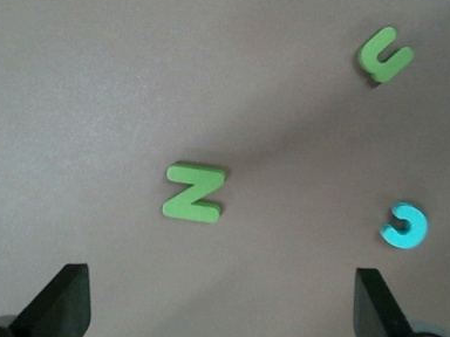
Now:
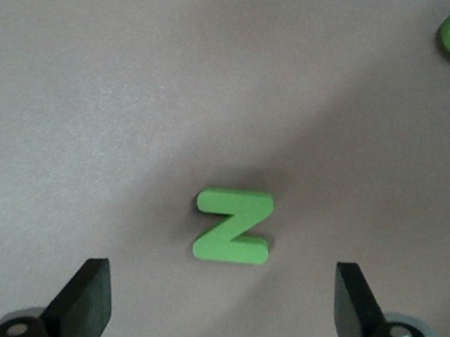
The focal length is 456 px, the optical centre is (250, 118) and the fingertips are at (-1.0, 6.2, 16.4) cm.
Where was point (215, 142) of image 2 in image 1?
[182, 129]
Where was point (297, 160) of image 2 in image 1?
[245, 145]
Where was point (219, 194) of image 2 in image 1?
[184, 169]
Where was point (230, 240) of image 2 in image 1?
[191, 203]
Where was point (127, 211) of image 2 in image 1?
[114, 178]
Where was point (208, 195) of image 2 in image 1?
[175, 169]
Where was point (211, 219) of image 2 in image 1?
[177, 187]
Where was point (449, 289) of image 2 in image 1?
[359, 251]
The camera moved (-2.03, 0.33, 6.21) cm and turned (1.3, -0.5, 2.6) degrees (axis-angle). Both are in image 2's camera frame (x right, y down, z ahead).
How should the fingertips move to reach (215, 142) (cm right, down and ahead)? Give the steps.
In image 1: (182, 129)
Lens distortion: small
With the camera's turn undone = (182, 129) rotated by (-1.3, 0.5, -2.6) degrees = (187, 142)
Shift in x = 187 - 215 = -28 px
Pixels from centre = 187 - 250 = -63 px
Depth = (focal length * move right - pixels from centre * move ahead) / shift = (456 * (-2.03) - (-63) * 6.21) / (-28) = (-925.68 - (-391.23)) / (-28) = -534.45 / (-28) = 19.1 cm
Right of the camera = (x - centre x) * depth / focal length = (215 - 250) * 19.1 / 456 = -1.5 cm
Down from the camera = (y - centre y) * depth / focal length = (142 - 118) * 19.1 / 456 = 1.0 cm
Offset = (right, down, depth) - fingertips = (-1.5, 1.0, 19.1) - (-1.0, 6.2, 16.4) = (-0.5, -5.2, 2.7) cm
If I closed now, would that point be between the fingertips? no
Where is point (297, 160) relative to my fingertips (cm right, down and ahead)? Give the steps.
In image 1: (245, 145)
Lens distortion: small
With the camera's turn undone = (245, 145) rotated by (-1.3, 0.5, -2.6) degrees = (250, 156)
Shift in x = 250 - 297 = -47 px
Pixels from centre = 250 - 250 = 0 px
Depth = (focal length * move right - pixels from centre * move ahead) / shift = (456 * (-2.03) - 0 * 6.21) / (-47) = (-925.68 - 0) / (-47) = -925.68 / (-47) = 19.7 cm
Right of the camera = (x - centre x) * depth / focal length = (297 - 250) * 19.7 / 456 = 2.0 cm
Down from the camera = (y - centre y) * depth / focal length = (160 - 118) * 19.7 / 456 = 1.8 cm
Offset = (right, down, depth) - fingertips = (2.0, 1.8, 19.7) - (-1.0, 6.2, 16.4) = (3.0, -4.4, 3.3) cm
If I closed now, would that point be between the fingertips? no
